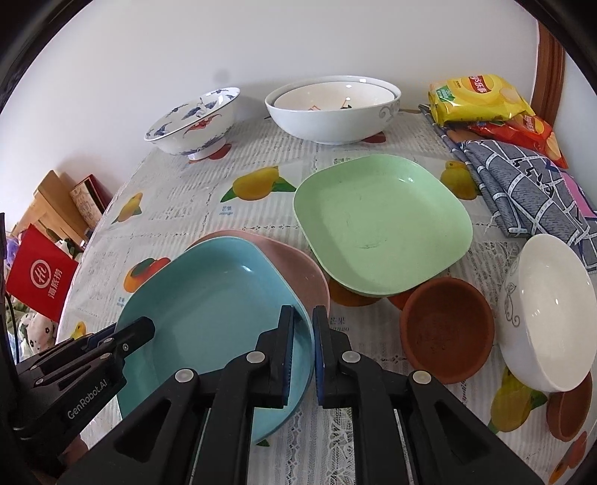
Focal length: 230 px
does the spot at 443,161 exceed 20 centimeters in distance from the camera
yes
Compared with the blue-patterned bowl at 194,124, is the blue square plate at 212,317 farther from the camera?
no
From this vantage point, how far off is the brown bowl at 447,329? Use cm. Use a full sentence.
The camera depth at the brown bowl at 447,329 is 13.7 centimeters.
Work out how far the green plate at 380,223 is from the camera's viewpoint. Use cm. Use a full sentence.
Measured from the camera, the green plate at 380,223 is 20.5 centimeters away.
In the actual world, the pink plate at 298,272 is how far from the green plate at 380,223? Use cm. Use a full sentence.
The pink plate at 298,272 and the green plate at 380,223 sit about 9.9 centimeters from each other.
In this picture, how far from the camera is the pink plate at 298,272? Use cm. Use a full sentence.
Looking through the camera, the pink plate at 298,272 is about 15.6 centimeters away.
